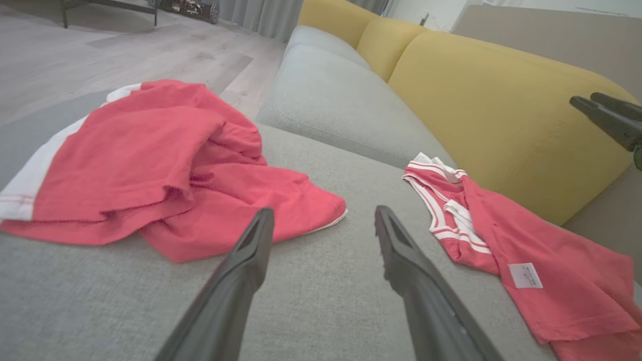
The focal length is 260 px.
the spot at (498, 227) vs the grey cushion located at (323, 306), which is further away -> the spot at (498, 227)
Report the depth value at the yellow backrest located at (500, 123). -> ~67.9cm
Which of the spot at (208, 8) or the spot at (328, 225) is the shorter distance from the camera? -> the spot at (328, 225)
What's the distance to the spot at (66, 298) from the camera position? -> ~13.7cm
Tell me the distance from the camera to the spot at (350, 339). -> ~17.3cm
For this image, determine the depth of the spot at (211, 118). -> ~21.1cm
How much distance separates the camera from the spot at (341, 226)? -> ~25.7cm
